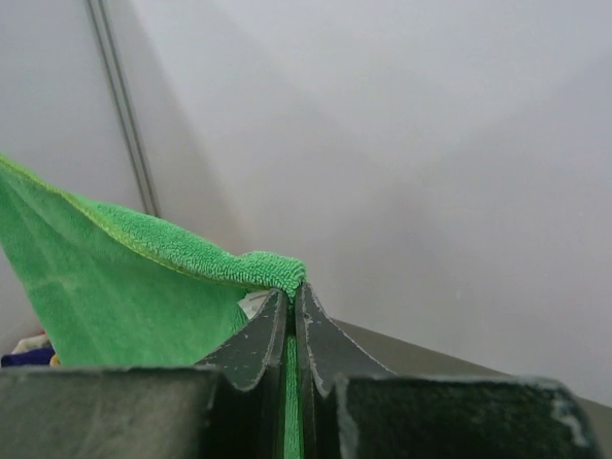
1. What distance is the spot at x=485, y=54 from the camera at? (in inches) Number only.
22.6
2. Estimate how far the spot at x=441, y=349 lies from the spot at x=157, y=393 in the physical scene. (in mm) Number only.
920
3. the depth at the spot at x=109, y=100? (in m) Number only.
0.898
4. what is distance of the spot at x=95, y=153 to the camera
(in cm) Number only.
89.9
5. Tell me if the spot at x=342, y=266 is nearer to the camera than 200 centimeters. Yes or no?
yes
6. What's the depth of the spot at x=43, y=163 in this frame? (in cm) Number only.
80.3
